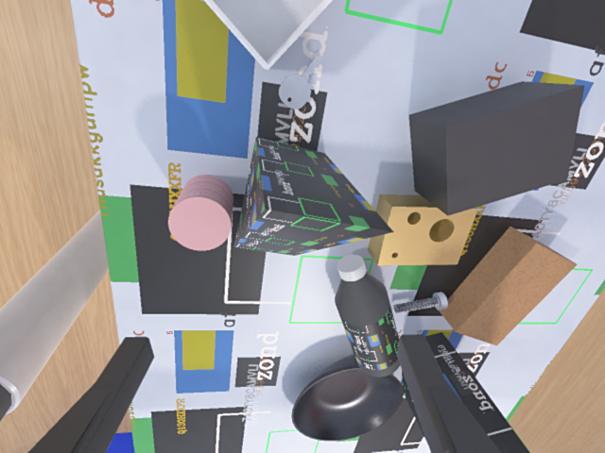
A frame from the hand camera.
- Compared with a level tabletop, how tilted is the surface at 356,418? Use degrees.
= 41
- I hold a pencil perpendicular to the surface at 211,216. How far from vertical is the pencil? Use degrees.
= 0
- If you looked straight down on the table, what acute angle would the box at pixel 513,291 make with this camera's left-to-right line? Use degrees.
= 62
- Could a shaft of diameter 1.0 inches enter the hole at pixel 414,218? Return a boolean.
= False
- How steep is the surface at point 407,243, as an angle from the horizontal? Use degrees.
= 0
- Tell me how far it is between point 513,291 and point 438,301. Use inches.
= 3.5
